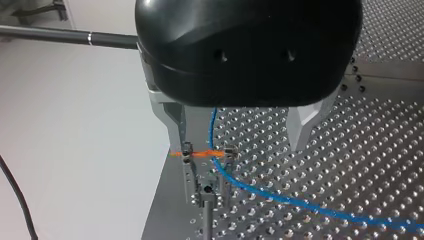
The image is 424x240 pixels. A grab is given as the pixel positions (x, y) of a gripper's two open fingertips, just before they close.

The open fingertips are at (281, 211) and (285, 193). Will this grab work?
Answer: Yes

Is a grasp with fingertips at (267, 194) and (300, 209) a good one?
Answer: No

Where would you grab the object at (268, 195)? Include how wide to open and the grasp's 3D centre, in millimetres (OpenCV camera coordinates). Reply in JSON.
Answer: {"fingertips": [[276, 221], [292, 185]], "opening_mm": 55, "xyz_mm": [79, 83, 346]}

